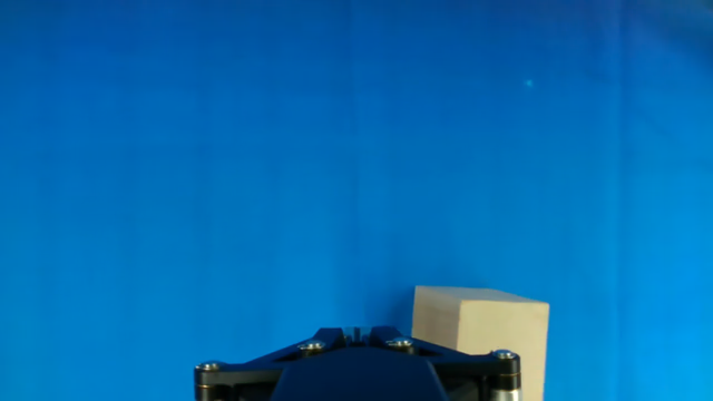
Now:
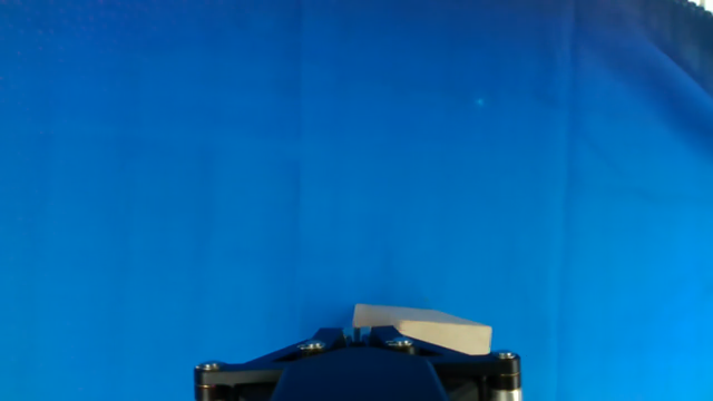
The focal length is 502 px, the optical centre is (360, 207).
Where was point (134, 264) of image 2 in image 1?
[217, 261]
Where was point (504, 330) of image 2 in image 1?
[562, 308]
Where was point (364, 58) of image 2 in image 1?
[412, 54]
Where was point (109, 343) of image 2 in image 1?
[202, 332]
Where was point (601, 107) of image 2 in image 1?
[652, 79]
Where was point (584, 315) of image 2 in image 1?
[645, 289]
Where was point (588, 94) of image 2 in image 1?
[639, 67]
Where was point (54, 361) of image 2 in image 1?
[156, 349]
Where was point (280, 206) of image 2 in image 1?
[341, 201]
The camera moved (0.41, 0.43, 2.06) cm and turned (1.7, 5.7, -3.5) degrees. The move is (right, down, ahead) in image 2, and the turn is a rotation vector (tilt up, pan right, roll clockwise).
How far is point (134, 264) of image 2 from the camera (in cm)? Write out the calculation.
Same point in image 1: (217, 261)
Lens distortion: small
With the camera's turn undone = (217, 261) rotated by (-1.7, -5.7, 3.5) degrees = (157, 268)
Parallax in x = 157 - 134 = 23 px
Pixels from centre = 157 - 360 = -203 px
Depth = (focal length * move right - pixels from centre * move ahead) / parallax = (502 * 0.41 - (-203) * 2.06) / 23 = (205.82 - (-418.18)) / 23 = 624 / 23 = 27.1 cm
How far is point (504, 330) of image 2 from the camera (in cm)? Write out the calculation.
Same point in image 1: (562, 308)
Lens distortion: small
With the camera's turn undone = (562, 308) rotated by (-1.7, -5.7, 3.5) degrees = (500, 330)
Parallax in x = 500 - 504 = -4 px, too small to triangulate
Estimated depth ≈ 36.9 cm
